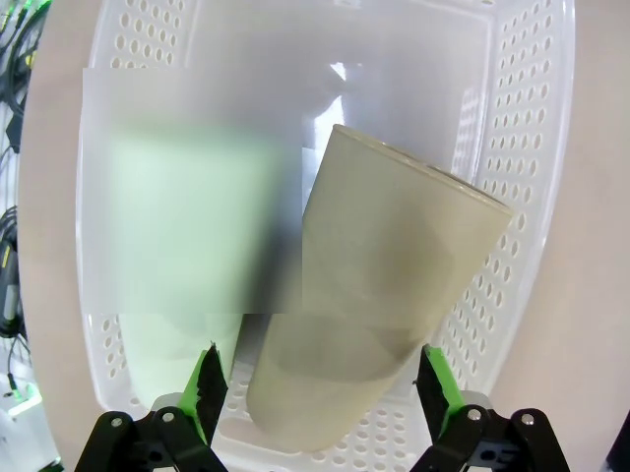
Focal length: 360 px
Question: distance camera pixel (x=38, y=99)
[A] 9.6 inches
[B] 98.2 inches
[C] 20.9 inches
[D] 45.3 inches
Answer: [A]

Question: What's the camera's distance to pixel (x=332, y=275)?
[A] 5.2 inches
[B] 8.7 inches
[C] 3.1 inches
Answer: [A]

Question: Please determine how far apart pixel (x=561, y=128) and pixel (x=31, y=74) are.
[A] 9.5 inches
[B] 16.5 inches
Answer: [B]

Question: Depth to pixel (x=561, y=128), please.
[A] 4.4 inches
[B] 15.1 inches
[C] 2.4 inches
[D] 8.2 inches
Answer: [A]

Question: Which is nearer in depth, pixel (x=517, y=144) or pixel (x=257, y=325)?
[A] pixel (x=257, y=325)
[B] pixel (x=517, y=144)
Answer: [B]

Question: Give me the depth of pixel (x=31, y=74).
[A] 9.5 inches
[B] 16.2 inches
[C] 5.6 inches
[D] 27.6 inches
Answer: [A]

